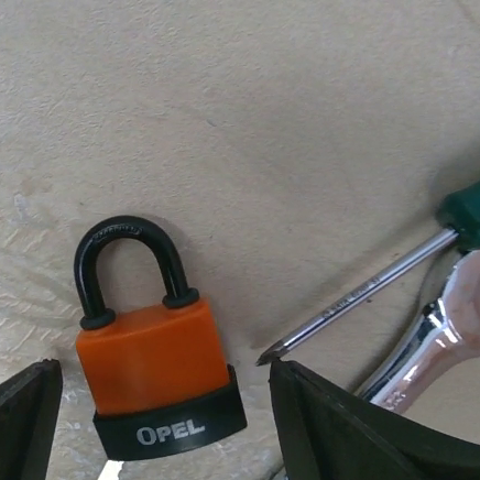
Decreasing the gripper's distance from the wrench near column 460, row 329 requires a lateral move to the right.
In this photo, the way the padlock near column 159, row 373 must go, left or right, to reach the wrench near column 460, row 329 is right.
